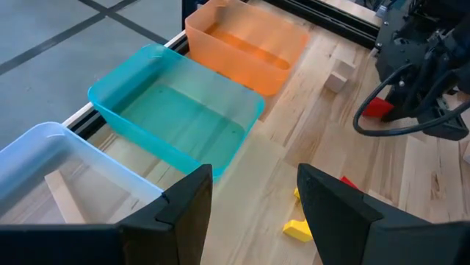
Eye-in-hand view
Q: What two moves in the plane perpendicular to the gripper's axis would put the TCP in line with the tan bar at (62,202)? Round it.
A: Left 8 inches; down 4 inches
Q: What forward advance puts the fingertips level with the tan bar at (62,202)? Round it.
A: 4 inches
